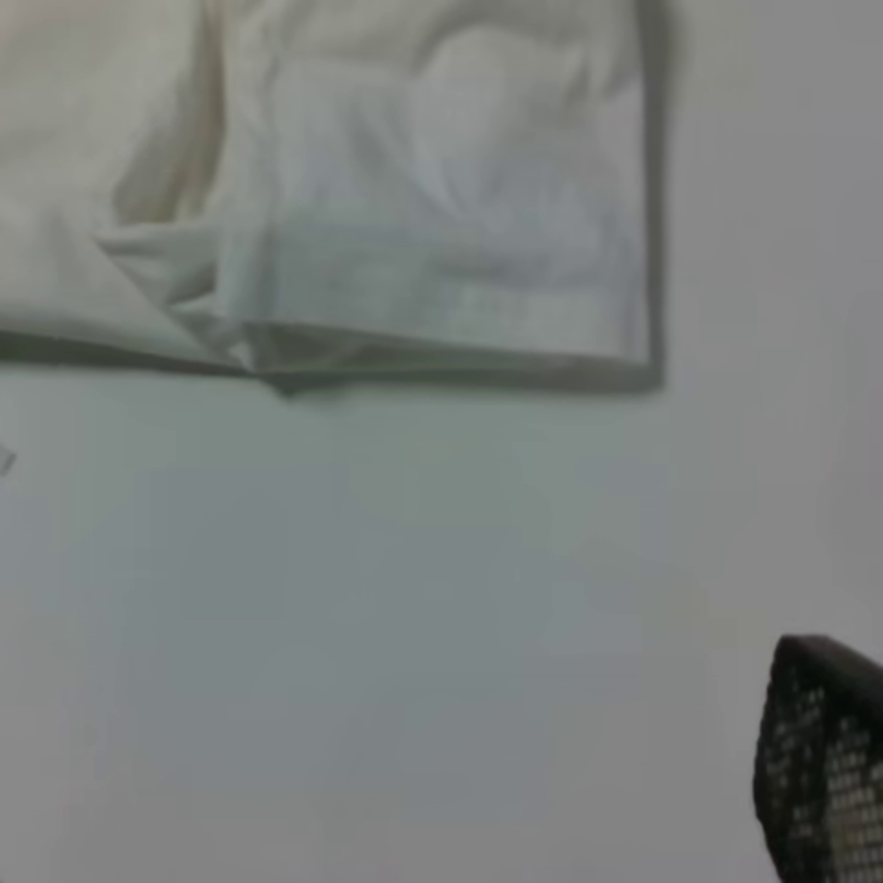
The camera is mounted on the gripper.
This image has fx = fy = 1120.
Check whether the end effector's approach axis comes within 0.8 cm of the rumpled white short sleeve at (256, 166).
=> No
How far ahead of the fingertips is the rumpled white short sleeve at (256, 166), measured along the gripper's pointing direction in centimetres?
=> ~26.9 cm
